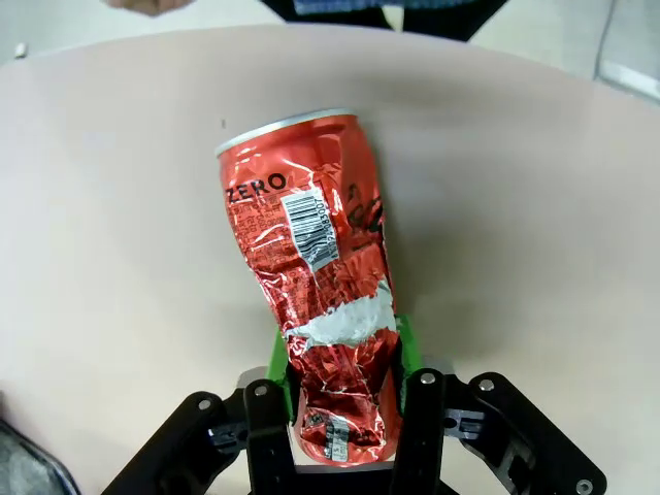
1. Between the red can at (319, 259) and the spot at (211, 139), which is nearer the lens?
The red can at (319, 259).
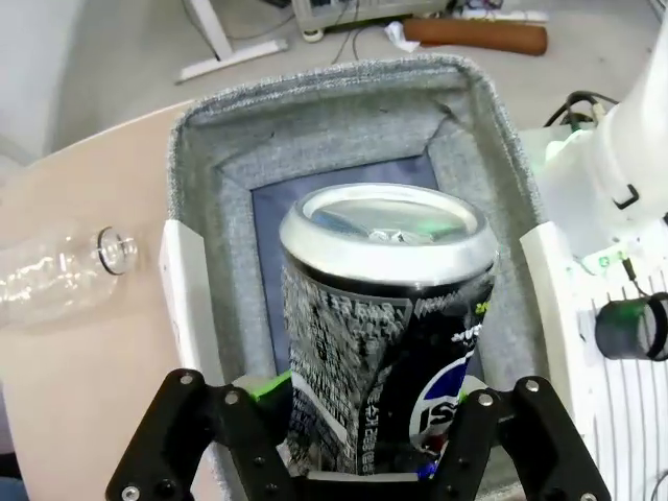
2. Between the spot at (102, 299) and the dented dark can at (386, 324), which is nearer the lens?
The dented dark can at (386, 324).
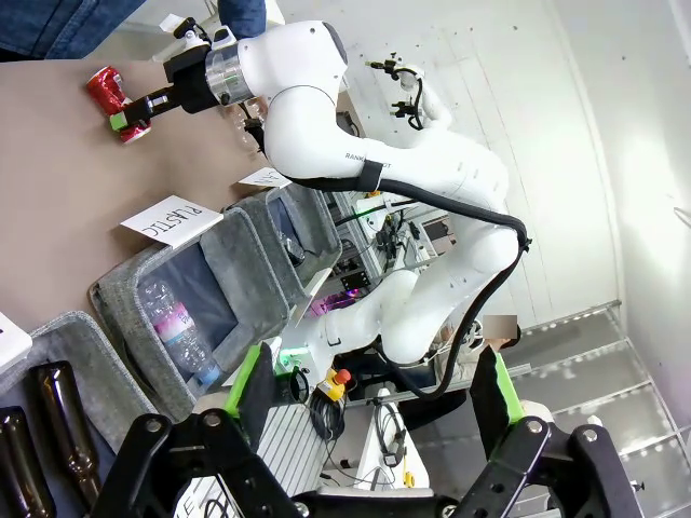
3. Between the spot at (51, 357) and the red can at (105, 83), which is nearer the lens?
The spot at (51, 357).
